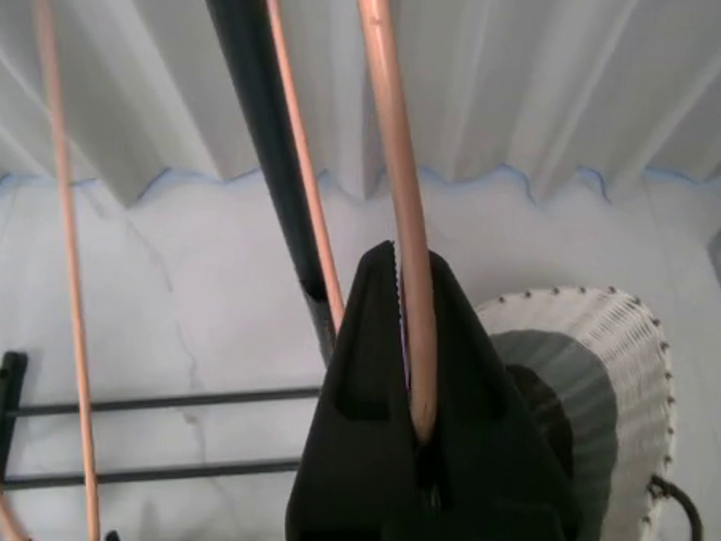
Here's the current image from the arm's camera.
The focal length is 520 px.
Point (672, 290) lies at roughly 119.5 centimetres from the camera.
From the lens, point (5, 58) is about 88.2 centimetres away.
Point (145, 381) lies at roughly 110.9 centimetres from the camera.
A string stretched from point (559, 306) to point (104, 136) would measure 97.2 centimetres.
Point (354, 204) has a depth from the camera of 128.2 centimetres.
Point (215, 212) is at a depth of 127.4 centimetres.
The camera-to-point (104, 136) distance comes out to 110.0 centimetres.
